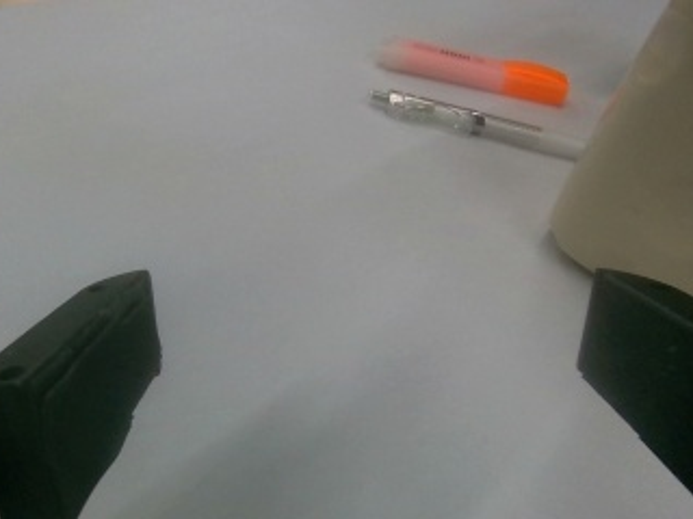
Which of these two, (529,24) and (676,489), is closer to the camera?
(676,489)

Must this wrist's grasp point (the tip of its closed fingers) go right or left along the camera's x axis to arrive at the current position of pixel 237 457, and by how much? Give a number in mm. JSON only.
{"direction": "left", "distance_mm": 34}

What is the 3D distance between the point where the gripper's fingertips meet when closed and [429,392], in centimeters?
5.5

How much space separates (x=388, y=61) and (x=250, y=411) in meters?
0.244

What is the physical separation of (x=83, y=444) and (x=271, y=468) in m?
0.071

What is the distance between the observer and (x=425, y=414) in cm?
14.4

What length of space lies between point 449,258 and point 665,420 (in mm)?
121

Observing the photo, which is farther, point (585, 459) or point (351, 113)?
point (351, 113)

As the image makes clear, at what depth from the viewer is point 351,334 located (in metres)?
0.160

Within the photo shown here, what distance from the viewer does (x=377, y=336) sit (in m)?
0.161

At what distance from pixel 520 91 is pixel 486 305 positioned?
179mm

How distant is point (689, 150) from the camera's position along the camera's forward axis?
0.477 ft

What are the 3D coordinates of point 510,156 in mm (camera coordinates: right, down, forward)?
(85, -54, 250)

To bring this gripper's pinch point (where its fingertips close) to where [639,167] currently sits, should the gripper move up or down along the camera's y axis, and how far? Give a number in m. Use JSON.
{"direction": "up", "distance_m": 0.037}

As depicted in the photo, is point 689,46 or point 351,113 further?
point 351,113

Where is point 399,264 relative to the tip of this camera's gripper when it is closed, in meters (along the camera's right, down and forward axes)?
(0.016, -0.004, 0.072)

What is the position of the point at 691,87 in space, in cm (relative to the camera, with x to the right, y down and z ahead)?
(9.8, -4.9, 13.8)

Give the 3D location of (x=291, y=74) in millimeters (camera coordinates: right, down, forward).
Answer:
(-34, -112, 281)

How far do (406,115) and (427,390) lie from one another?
16.6 cm

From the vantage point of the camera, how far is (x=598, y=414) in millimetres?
153

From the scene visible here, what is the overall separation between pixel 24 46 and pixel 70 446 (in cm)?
29.4

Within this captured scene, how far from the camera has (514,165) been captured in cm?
24.5

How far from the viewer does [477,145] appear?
254mm

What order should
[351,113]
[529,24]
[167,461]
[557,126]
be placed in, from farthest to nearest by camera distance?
1. [529,24]
2. [557,126]
3. [351,113]
4. [167,461]

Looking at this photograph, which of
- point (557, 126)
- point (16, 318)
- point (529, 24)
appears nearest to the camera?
point (16, 318)

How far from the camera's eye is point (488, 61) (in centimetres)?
29.7

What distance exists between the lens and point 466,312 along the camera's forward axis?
17.3 centimetres
